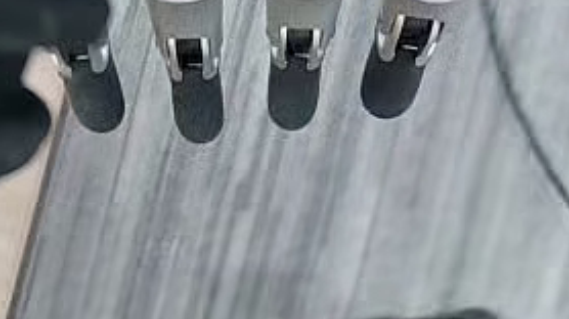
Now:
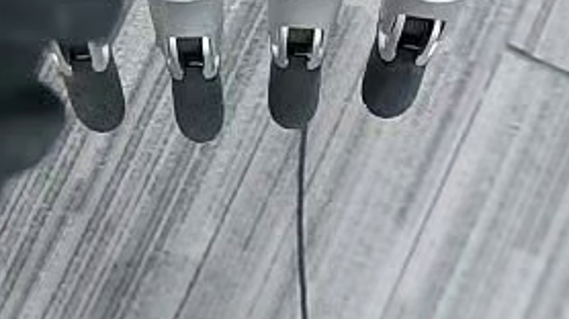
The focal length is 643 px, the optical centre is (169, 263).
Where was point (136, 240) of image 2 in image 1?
[293, 218]
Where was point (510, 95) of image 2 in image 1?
out of view
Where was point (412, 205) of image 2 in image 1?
out of view
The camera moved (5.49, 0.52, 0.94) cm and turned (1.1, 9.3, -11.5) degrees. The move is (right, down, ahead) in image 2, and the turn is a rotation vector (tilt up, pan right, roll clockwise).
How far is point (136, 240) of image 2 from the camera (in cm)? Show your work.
Match in image 1: (293, 218)
Lens distortion: small
Corrected for the turn = (293, 218) rotated by (-1.1, -9.3, 11.5) degrees = (193, 246)
Parallax in x = 193 - 136 = 57 px
Pixels from centre = 193 - 169 = 24 px
Depth = (focal length * move right - pixels from centre * move ahead) / parallax = (643 * 5.49 - 24 * 0.94) / 57 = (3530.07 - 22.56) / 57 = 3507.51 / 57 = 61.5 cm
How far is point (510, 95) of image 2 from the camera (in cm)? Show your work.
Match in image 1: out of view, so can't triangulate
Depth ≈ 62.2 cm
